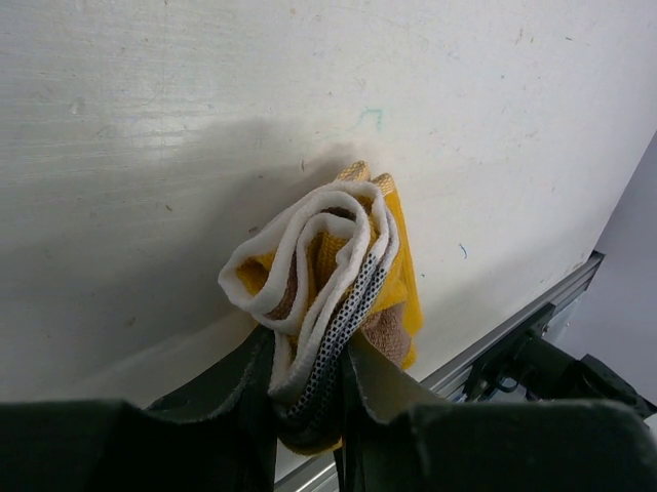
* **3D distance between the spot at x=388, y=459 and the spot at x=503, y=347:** 45 centimetres.
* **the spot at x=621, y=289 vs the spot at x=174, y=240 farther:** The spot at x=621, y=289.
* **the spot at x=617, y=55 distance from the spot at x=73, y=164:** 37 centimetres.
